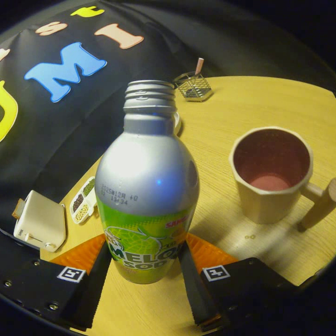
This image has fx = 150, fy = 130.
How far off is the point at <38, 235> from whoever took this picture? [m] Its depth is about 0.259 metres.
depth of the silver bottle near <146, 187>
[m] Close to 0.070 metres.
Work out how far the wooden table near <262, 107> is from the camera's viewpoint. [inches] Roughly 12.8 inches.
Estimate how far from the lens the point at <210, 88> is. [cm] Somewhere near 46.9 centimetres.
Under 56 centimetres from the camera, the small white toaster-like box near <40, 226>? yes
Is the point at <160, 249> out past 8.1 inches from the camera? no
